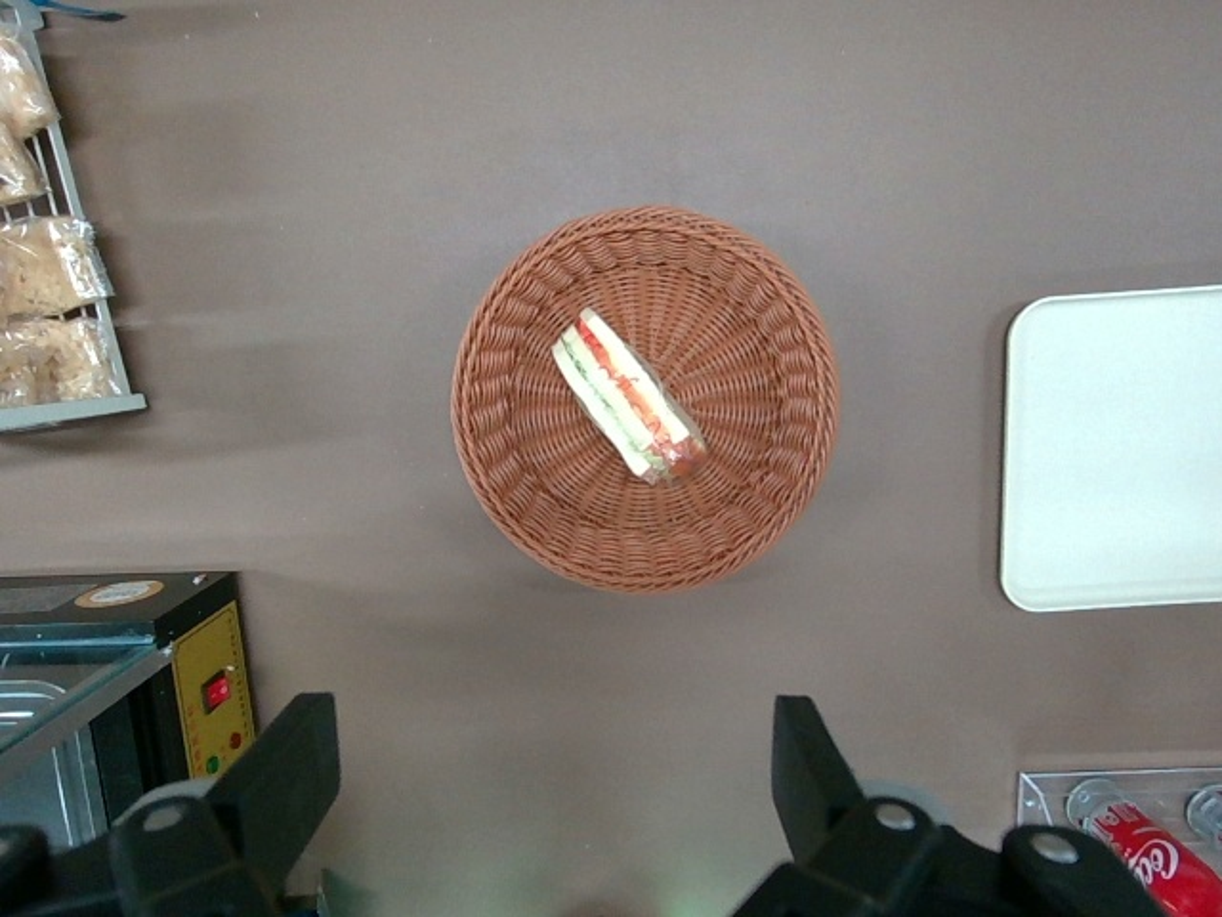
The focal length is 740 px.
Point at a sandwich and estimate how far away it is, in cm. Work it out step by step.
Location: (629, 400)
Edges: (595, 422), (652, 374)
Size in the image = sqrt((652 - 595)^2 + (422 - 374)^2) = 75 px
Actual size ≈ 5.2 cm
Distance from the camera = focal length * actual size / size in the image = 740 * 5.2 / 75 = 51.3 cm
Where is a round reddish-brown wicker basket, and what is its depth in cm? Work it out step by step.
Location: (518, 497)
Edges: (508, 537), (781, 264)
Size in the image = sqrt((781 - 508)^2 + (537 - 264)^2) = 386 px
Actual size ≈ 29.2 cm
Distance from the camera = focal length * actual size / size in the image = 740 * 29.2 / 386 = 56.0 cm
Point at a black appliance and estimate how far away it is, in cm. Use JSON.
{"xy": [134, 669], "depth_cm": 50.9}
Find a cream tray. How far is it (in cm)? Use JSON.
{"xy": [1117, 449], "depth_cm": 61.3}
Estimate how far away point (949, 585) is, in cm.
63.9
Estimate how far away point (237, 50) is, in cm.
57.3
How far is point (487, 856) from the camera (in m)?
0.697
